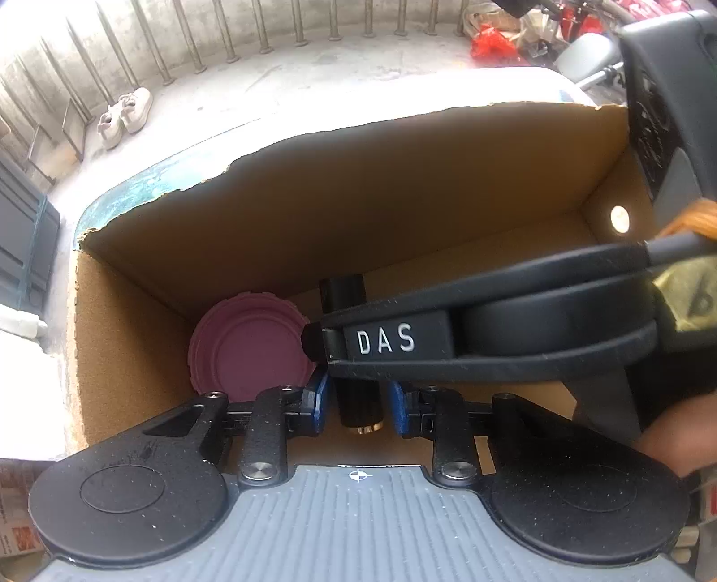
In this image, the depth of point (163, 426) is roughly 73 mm.
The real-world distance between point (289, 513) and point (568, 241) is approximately 215 mm.
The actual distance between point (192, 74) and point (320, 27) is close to 563 mm.
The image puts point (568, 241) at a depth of 189 mm.
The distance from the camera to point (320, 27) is 1070 mm.
